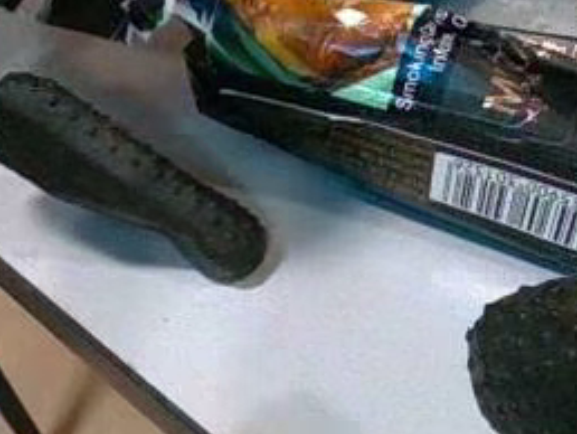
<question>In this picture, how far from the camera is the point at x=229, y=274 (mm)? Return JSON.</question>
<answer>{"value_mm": 167}</answer>
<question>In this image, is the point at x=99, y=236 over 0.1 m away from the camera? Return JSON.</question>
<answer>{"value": true}</answer>
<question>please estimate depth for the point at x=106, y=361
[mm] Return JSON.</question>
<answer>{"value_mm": 167}</answer>
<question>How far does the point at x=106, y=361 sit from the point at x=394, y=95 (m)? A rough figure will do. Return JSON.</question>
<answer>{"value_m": 0.07}</answer>
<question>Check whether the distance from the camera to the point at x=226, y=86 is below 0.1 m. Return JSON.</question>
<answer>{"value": false}</answer>
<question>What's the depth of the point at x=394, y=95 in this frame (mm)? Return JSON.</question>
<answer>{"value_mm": 166}</answer>
